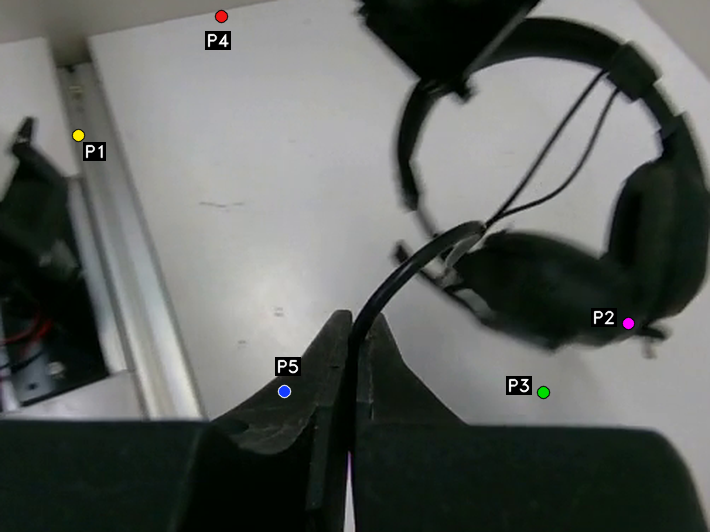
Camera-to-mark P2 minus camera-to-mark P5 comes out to 181 mm.
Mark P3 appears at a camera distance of 473 mm.
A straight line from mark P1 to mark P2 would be 543 mm long.
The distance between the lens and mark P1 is 575 mm.
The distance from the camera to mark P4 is 649 mm.
